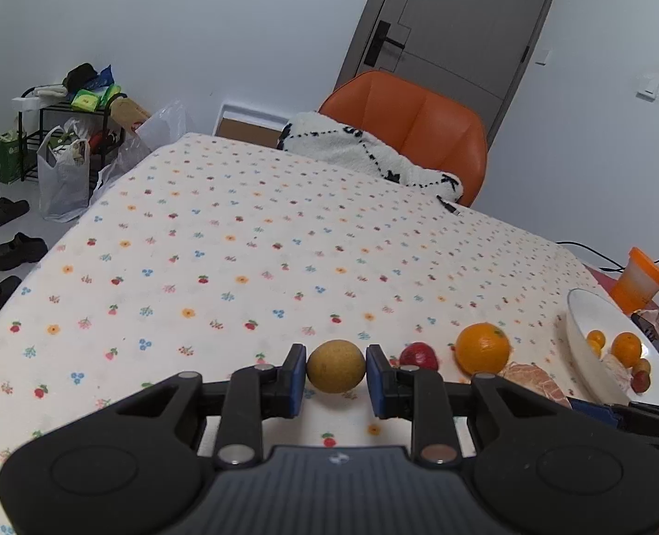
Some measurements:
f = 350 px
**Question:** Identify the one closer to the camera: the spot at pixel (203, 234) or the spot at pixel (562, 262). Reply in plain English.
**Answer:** Of the spot at pixel (203, 234) and the spot at pixel (562, 262), the lower depth value goes to the spot at pixel (203, 234).

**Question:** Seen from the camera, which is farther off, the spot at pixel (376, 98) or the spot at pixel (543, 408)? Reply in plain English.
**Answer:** Given the spot at pixel (376, 98) and the spot at pixel (543, 408), the farther one from the lens is the spot at pixel (376, 98).

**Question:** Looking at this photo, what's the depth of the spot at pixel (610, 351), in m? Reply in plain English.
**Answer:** Seen from the camera, the spot at pixel (610, 351) lies at a depth of 0.296 meters.

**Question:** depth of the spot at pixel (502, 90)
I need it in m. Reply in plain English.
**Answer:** The camera is separated from the spot at pixel (502, 90) by 1.488 meters.

